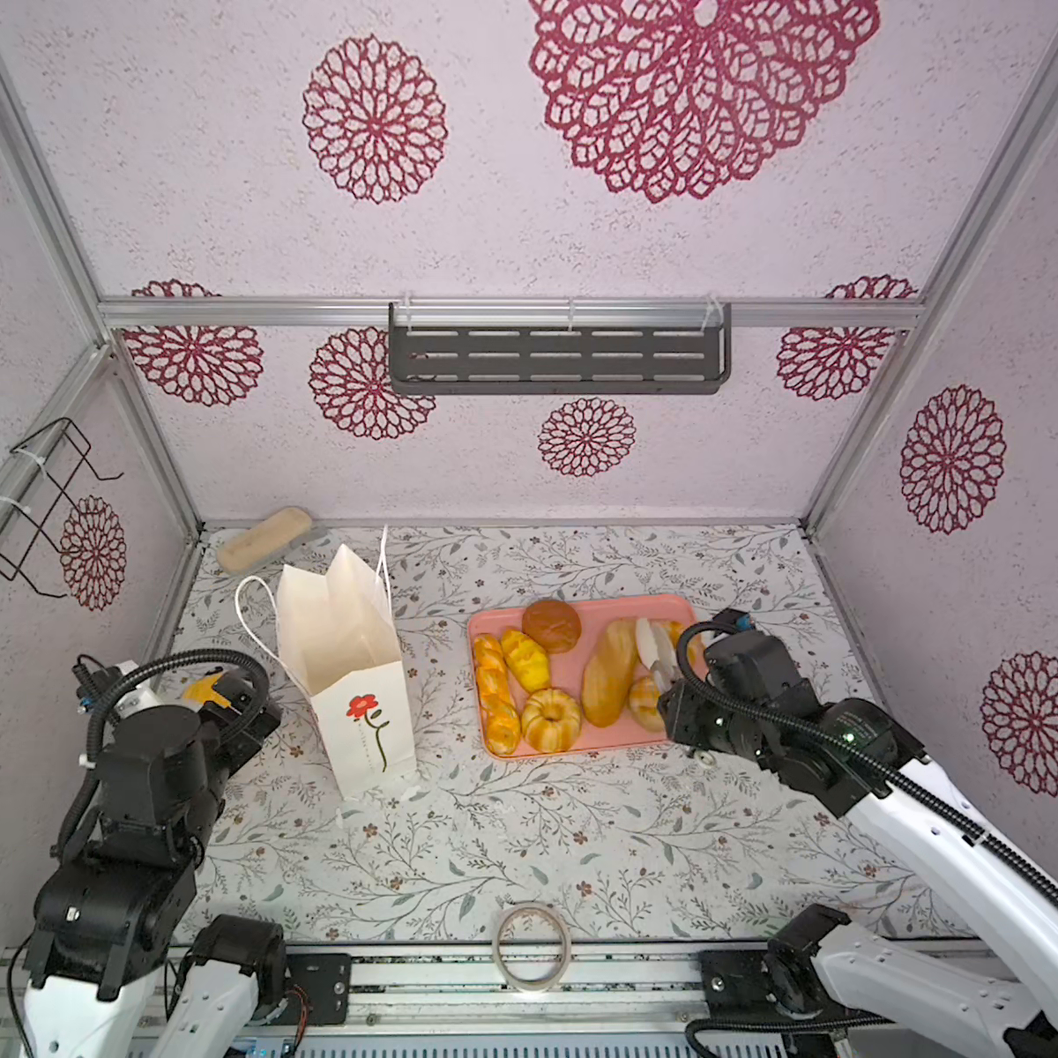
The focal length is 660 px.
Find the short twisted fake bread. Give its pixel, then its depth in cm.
(528, 659), 100.6 cm
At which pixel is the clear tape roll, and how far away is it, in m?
(564, 930), 0.780 m
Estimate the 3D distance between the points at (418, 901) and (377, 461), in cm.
72.2
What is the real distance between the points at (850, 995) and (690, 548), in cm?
74.7
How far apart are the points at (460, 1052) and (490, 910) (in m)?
0.15
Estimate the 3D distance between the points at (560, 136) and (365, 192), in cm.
25.1
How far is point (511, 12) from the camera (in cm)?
70.4
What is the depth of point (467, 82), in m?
0.75
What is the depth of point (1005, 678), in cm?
84.8
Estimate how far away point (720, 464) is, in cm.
119.2
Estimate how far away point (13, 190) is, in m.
0.80
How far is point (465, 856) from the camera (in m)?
0.86
